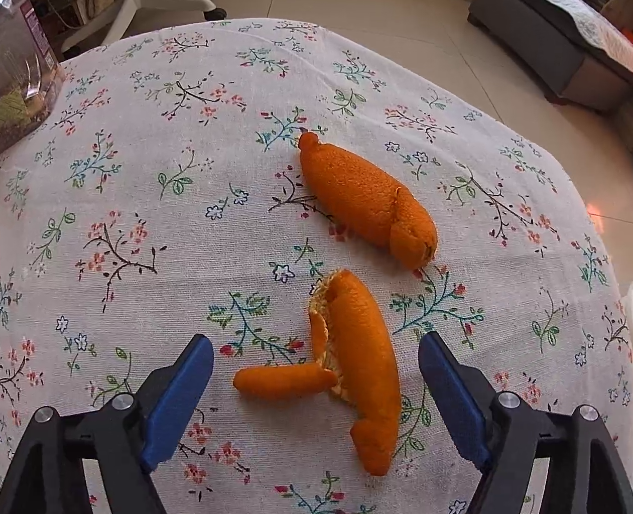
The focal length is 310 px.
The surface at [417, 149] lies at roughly 6.9 in from the camera.
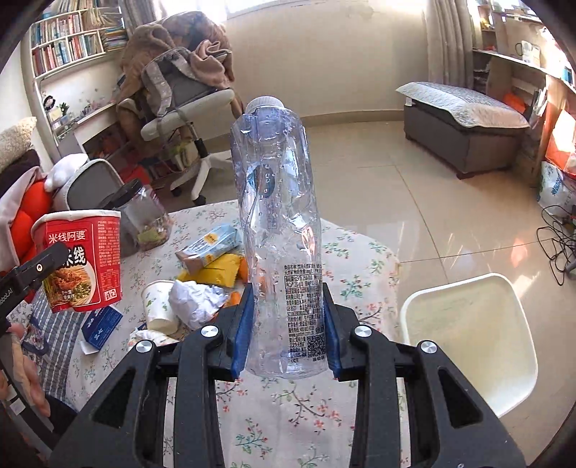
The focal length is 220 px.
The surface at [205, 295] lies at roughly 12.5 in from the camera.
